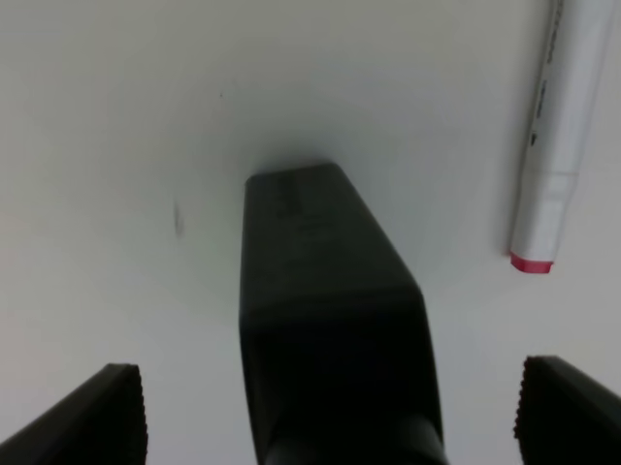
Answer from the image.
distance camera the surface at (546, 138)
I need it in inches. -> Somewhere near 8.1 inches.
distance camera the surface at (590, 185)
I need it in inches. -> Somewhere near 9.1 inches.
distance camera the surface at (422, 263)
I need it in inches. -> Somewhere near 9.3 inches.
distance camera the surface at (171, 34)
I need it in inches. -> Somewhere near 7.9 inches.
